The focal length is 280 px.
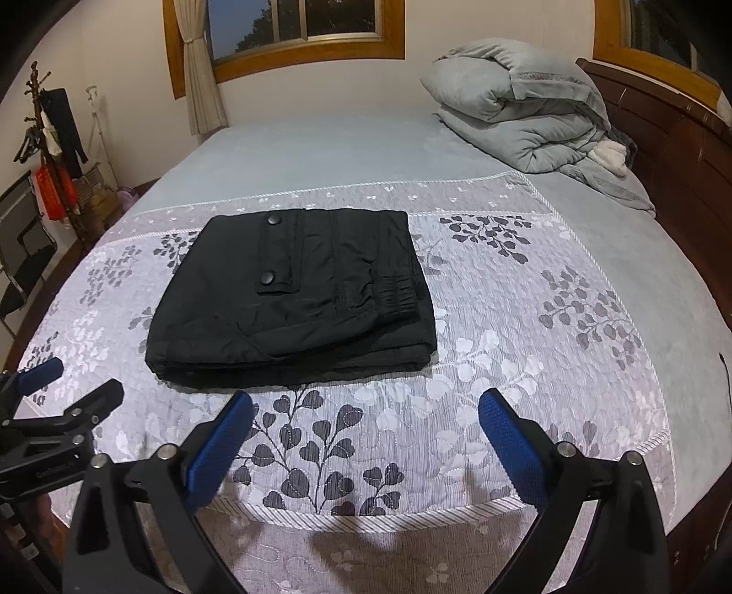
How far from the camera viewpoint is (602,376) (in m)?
0.248

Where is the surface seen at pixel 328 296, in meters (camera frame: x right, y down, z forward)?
(-0.036, -0.014, 0.272)

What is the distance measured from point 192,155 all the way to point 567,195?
1.442 m

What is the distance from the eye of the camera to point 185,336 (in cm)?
23.6

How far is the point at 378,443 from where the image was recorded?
0.780ft

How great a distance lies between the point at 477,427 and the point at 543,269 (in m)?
0.288

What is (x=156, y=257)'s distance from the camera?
44.8cm

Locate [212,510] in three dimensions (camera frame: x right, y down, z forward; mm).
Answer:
(-147, 193, 189)

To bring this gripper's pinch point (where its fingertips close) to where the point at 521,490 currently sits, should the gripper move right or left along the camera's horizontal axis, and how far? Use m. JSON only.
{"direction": "right", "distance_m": 0.051}

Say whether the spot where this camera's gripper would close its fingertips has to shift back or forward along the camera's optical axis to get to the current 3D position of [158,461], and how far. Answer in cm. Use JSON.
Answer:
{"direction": "back", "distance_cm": 7.0}

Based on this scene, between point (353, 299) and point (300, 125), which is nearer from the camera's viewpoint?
point (353, 299)

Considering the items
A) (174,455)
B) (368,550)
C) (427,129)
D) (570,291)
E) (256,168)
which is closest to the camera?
(174,455)

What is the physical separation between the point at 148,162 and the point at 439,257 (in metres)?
2.582

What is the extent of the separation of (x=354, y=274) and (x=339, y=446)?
0.550 feet

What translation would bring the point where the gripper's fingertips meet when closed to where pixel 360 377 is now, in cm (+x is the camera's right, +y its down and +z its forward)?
(-0.5, 3.0, 14.8)

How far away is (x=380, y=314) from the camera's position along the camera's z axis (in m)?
0.246

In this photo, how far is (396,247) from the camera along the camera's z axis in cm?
29.3

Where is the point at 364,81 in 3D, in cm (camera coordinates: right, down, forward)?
(0.0, -152.5, 139.8)

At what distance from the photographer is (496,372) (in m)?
0.271

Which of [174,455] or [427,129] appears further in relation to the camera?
[427,129]

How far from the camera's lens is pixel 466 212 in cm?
50.5

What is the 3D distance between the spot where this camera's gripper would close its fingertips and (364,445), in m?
0.139

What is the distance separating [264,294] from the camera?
0.920 feet

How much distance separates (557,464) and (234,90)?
226.6 cm

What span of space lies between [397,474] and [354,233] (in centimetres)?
25.4

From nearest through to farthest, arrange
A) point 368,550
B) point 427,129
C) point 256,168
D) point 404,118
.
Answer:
1. point 368,550
2. point 256,168
3. point 427,129
4. point 404,118

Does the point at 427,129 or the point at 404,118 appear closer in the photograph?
the point at 427,129
